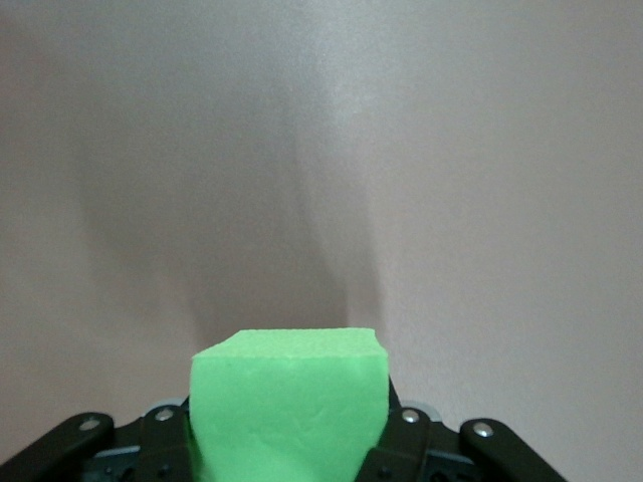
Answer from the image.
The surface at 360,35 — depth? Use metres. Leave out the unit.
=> 0.208
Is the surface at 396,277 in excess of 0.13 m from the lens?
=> yes
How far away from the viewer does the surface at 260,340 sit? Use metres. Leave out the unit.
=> 0.144
